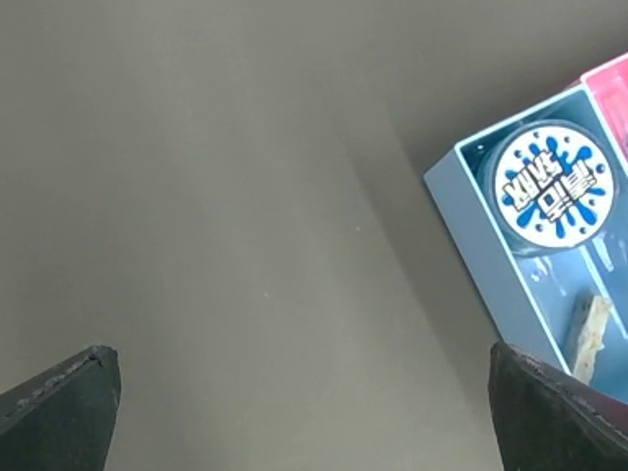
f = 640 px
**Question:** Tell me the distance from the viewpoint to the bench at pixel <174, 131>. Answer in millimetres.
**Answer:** about 366 millimetres

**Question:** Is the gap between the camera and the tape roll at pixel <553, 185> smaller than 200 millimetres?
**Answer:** no

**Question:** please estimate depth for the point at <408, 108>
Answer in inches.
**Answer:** about 15.2 inches

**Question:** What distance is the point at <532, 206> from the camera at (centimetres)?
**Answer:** about 30.8 centimetres

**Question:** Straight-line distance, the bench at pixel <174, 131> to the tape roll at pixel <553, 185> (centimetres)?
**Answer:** about 20.5 centimetres

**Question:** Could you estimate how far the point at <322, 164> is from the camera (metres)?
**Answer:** about 0.374 metres

